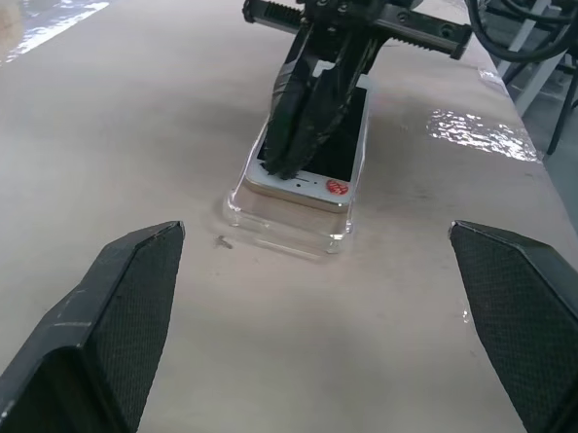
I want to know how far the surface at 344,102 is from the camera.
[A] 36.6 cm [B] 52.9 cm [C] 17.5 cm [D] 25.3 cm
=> [C]
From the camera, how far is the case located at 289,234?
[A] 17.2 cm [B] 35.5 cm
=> [A]
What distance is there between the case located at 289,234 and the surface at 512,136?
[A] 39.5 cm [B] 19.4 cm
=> [B]
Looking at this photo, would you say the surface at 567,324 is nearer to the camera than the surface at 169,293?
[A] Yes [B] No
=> [A]
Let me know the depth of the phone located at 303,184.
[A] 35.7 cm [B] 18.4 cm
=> [B]
